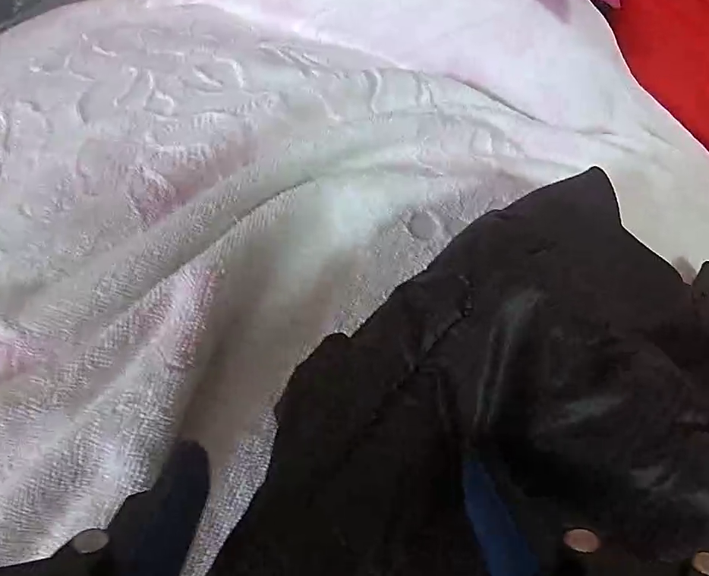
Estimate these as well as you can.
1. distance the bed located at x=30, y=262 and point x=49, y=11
28.1 centimeters.
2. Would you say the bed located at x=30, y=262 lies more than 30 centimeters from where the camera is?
No.
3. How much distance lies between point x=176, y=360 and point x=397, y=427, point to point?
7.6 centimeters.
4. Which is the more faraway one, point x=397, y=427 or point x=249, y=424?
Point x=249, y=424.
